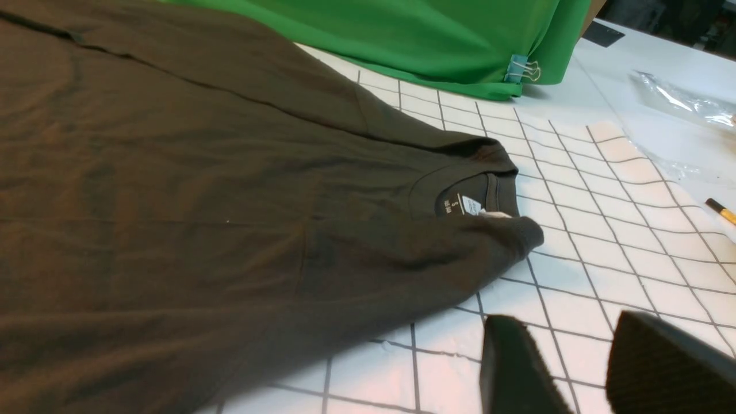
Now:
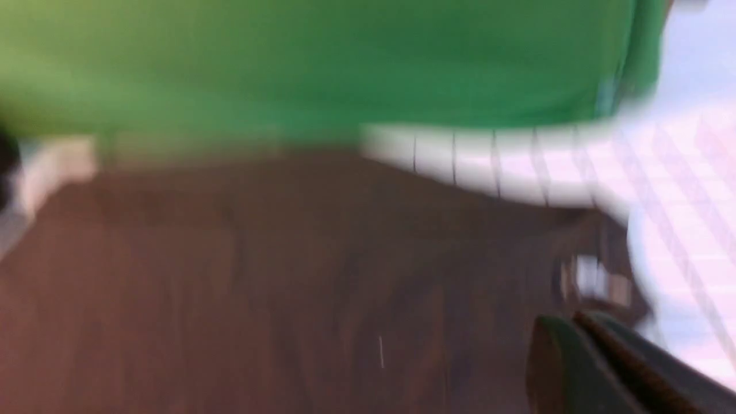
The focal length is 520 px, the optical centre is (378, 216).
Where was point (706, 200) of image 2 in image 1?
[587, 179]
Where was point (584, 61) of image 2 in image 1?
[502, 31]
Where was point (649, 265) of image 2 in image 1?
[532, 209]
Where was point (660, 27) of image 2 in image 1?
[574, 25]
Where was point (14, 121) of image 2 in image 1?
out of view
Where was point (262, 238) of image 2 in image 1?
[107, 72]
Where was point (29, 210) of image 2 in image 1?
out of view
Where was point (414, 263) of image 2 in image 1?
[292, 143]
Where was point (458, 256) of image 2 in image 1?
[343, 152]
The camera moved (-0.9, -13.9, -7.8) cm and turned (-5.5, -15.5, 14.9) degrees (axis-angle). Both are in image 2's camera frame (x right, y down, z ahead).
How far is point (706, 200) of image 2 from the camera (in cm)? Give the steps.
Match in image 1: (587, 179)
Lens distortion: small
Without the rotation = (587, 179) rotated by (5.5, 15.5, -14.9) degrees = (752, 35)
Parallax in y = 35 - 200 = -165 px
Pixels from centre = 35 - 216 = -181 px
Depth = (focal length * move down - pixels from centre * move ahead) / parallax = (520 * (-13.9) - (-181) * (-7.8)) / (-165) = (-7228 - 1411.8) / (-165) = -8639.8 / (-165) = 52.4 cm
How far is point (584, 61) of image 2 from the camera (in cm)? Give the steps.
Match in image 1: (502, 31)
Lens distortion: small
Without the rotation = (502, 31) rotated by (5.5, 15.5, -14.9) degrees = (604, -99)
Parallax in y = -99 - 61 = -160 px
Pixels from centre = -99 - 216 = -315 px
Depth = (focal length * move down - pixels from centre * move ahead) / parallax = (520 * (-13.9) - (-315) * (-7.8)) / (-160) = (-7228 - 2457) / (-160) = -9685 / (-160) = 60.5 cm
